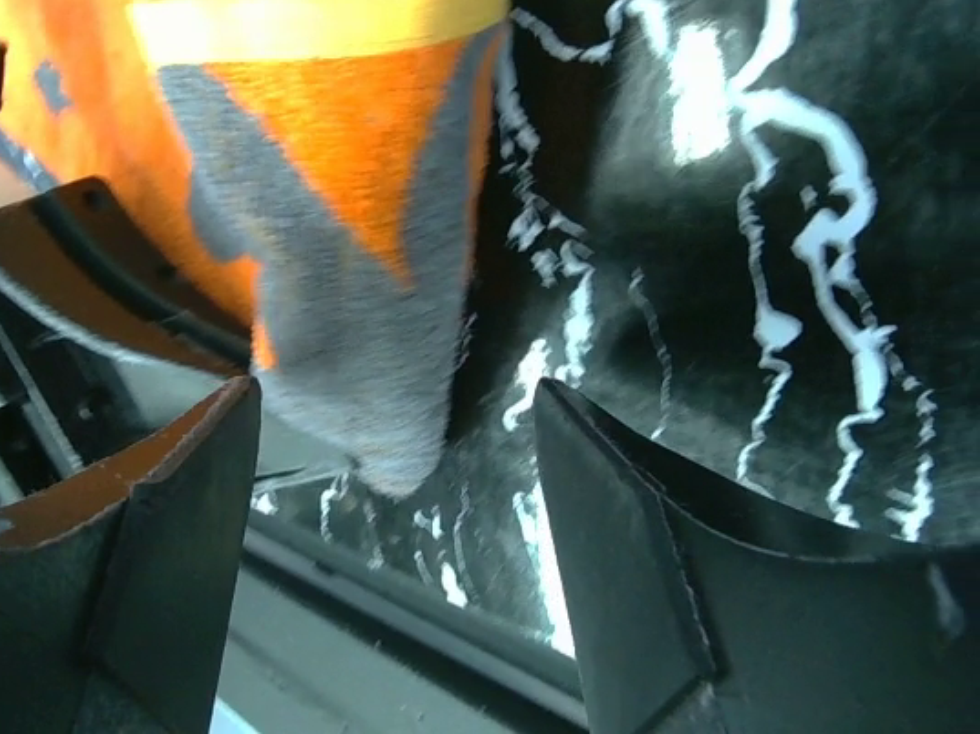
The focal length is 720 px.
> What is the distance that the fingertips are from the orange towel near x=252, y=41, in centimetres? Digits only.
7
